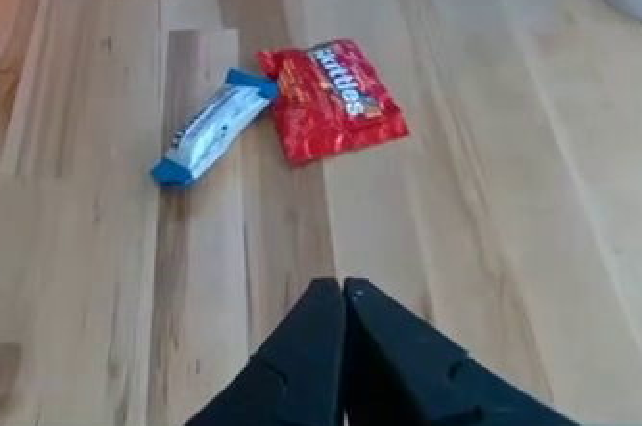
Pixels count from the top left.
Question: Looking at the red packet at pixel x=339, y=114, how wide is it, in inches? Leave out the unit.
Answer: 2.6

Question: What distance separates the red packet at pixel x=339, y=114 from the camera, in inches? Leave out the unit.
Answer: 13.8

